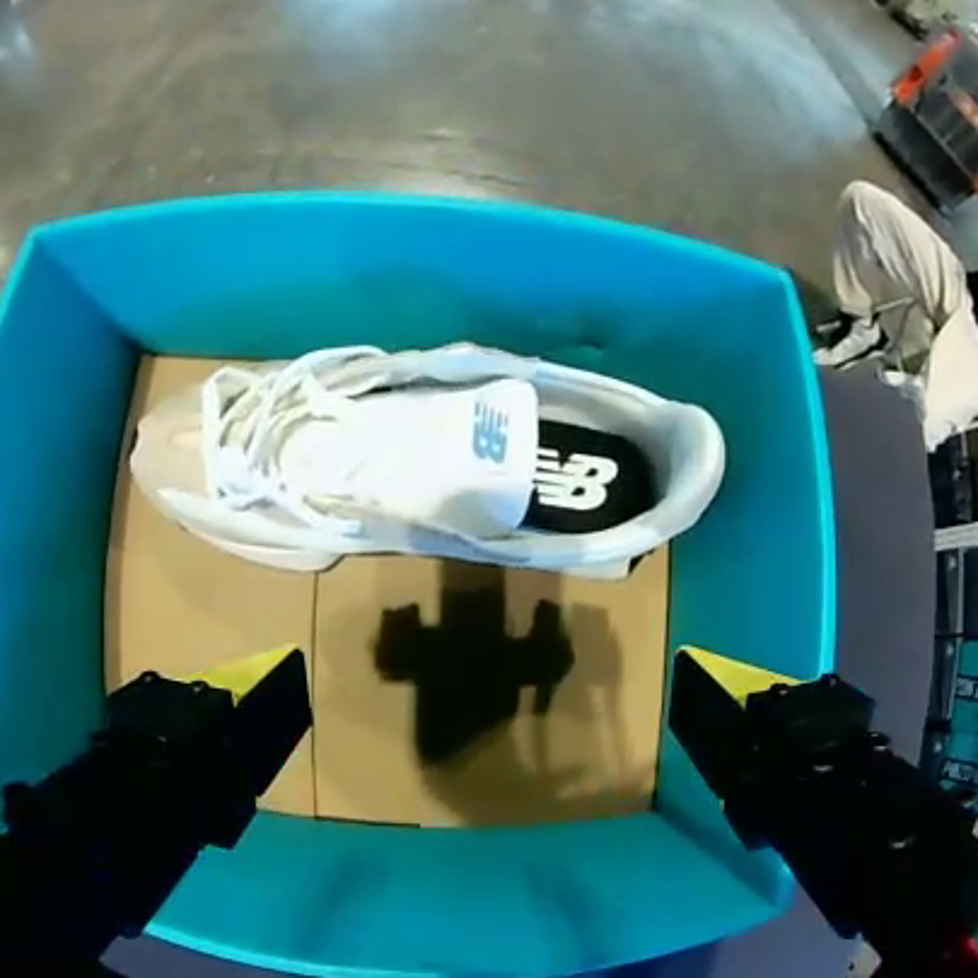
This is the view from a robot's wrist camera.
1. Does a 0.03 m opening suffice to grasp the tongue across its width?
nope
2. depth check: the tongue vs the insole, which is farther
the insole
3. Camera distance of the shoebox seen at 493,841 in m? A rough figure will do.
0.23 m
